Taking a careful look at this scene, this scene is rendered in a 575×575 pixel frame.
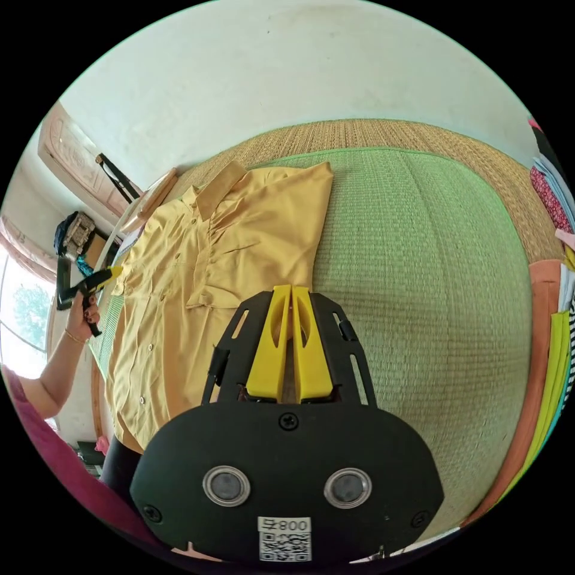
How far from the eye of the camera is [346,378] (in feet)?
0.203

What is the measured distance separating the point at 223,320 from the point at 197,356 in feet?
0.232

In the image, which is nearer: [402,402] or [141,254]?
[402,402]

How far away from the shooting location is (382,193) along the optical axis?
222 mm

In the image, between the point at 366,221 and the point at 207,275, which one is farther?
the point at 207,275

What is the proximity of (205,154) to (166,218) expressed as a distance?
422 mm

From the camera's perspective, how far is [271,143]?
0.422 metres

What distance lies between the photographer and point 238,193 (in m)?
0.348

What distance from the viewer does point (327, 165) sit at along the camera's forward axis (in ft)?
0.824

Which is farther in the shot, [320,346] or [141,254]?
[141,254]

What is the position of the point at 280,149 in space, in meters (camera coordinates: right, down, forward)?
(-0.027, -0.414, 0.385)

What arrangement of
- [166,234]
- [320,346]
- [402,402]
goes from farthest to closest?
1. [166,234]
2. [402,402]
3. [320,346]

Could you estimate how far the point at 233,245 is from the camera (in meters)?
0.268

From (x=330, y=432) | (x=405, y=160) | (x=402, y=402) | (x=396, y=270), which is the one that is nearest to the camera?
(x=330, y=432)

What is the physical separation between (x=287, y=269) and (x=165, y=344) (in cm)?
26.4

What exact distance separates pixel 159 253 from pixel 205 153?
572 mm

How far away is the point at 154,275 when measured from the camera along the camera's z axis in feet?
1.177

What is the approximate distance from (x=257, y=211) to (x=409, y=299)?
0.278m

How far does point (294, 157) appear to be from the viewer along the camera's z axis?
0.341 meters

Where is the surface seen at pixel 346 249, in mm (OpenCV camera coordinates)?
(75, -56, 210)

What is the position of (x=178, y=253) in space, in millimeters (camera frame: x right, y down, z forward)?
(-269, -94, 349)

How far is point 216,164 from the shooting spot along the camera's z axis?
0.514m

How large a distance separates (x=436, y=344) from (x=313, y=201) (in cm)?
26.1
